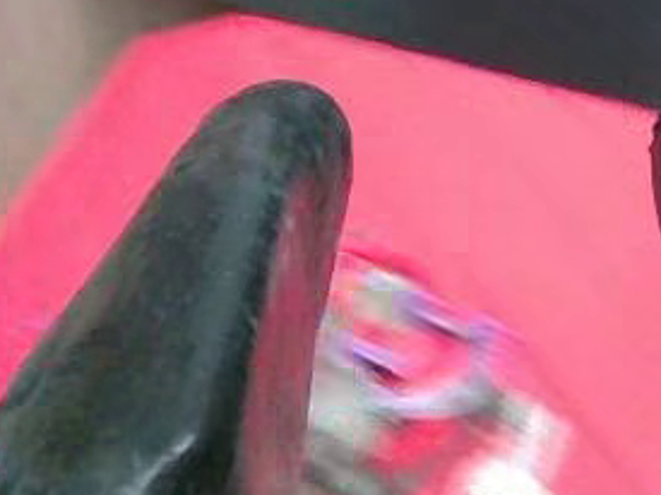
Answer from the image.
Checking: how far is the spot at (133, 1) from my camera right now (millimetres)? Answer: 914 mm.
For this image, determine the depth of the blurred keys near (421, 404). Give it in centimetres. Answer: 28.8 cm.
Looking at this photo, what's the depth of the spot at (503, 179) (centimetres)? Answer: 35.9 cm.
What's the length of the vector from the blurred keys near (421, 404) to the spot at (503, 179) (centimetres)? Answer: 10.8 cm.
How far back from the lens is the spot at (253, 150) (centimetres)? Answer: 7.8 cm.
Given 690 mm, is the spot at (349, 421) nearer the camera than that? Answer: Yep.
